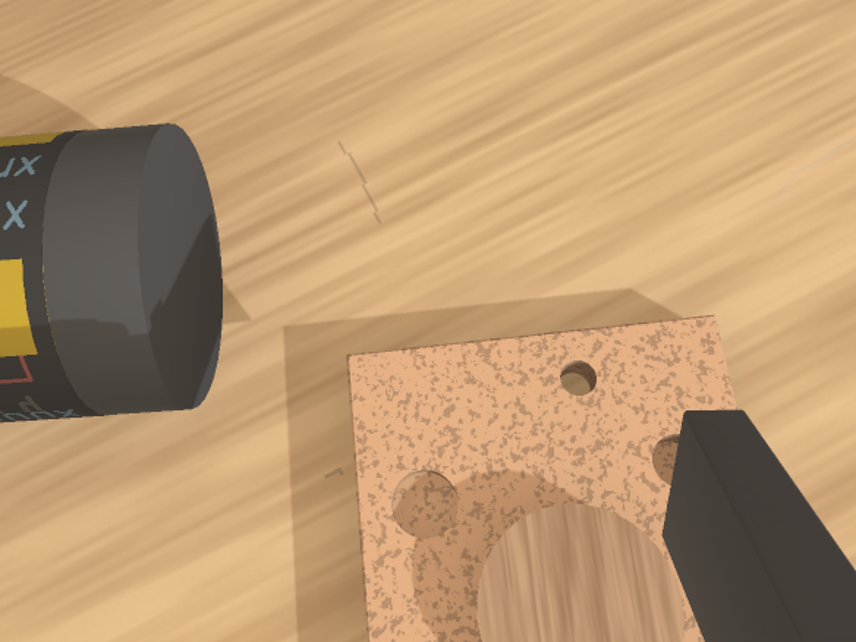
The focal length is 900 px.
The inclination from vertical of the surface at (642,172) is 90°.
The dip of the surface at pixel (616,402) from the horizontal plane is 0°.
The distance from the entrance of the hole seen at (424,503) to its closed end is 3 mm.
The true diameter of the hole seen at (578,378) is 7 mm.
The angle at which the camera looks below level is 73°.
